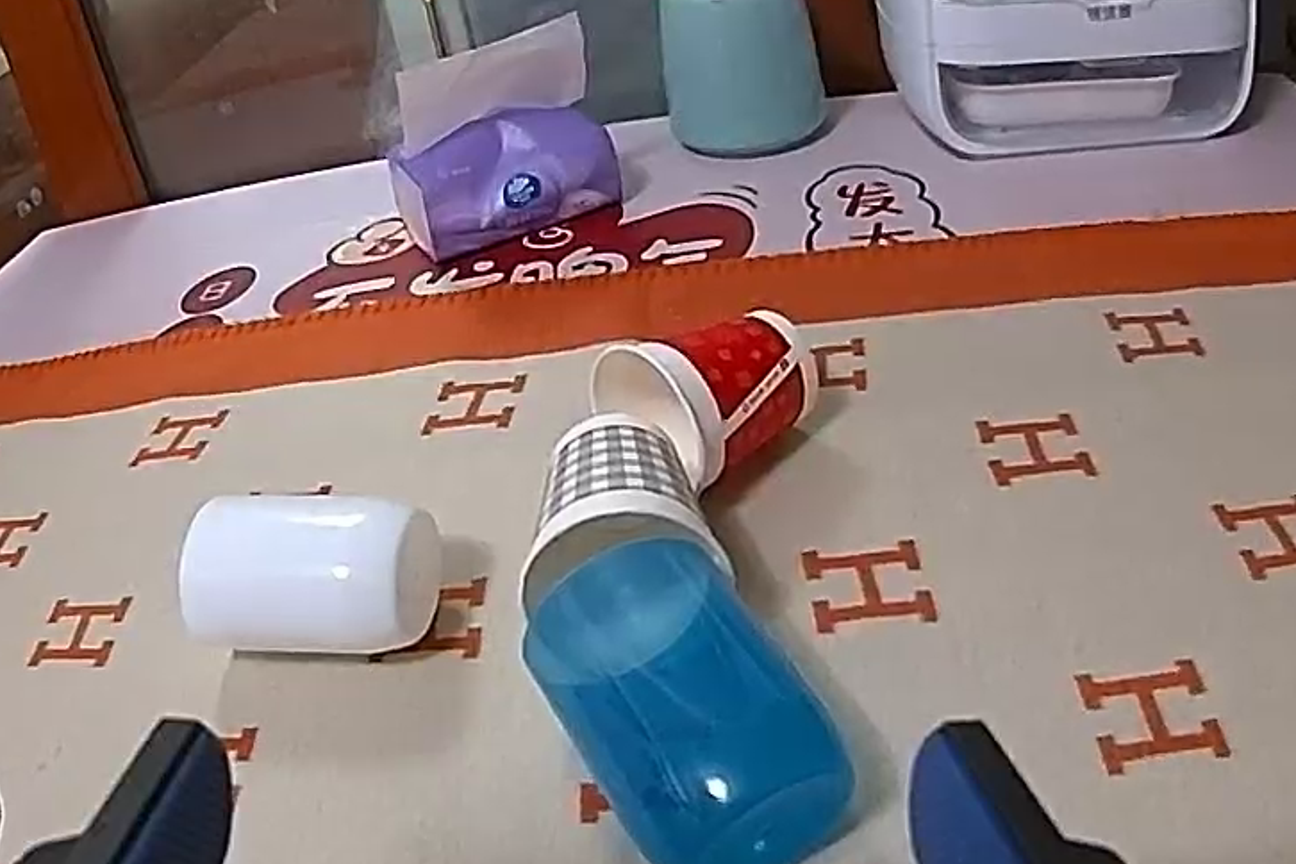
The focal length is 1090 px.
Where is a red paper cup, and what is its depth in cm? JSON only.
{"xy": [720, 393], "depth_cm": 43.2}
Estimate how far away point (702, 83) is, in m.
0.73
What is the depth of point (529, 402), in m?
0.55
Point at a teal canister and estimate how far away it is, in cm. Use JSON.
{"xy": [739, 63], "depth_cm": 70.7}
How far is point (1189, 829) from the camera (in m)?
0.29
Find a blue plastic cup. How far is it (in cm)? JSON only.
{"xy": [709, 747], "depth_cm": 29.8}
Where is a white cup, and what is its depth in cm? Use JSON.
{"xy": [274, 570], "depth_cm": 40.3}
